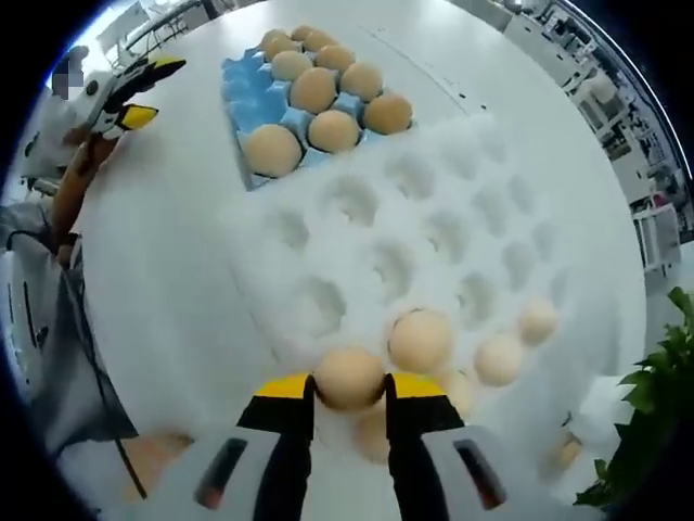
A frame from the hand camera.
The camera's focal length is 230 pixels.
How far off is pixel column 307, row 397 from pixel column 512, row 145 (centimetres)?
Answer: about 33.5 cm
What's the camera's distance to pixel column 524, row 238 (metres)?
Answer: about 0.161 m
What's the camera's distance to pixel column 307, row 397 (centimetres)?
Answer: about 8.5 cm
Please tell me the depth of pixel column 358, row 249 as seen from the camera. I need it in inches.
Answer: about 5.8 in
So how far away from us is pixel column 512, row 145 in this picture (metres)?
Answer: about 0.207 m
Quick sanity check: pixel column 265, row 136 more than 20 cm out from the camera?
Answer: no
